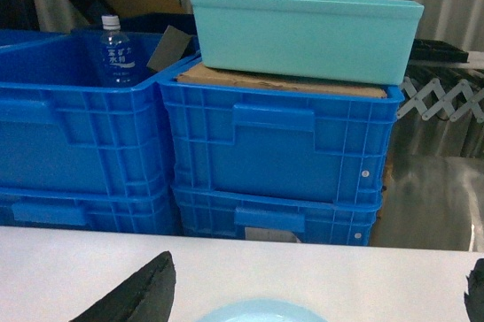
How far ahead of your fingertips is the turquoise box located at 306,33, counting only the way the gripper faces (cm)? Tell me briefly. About 44.3 cm along the axis.
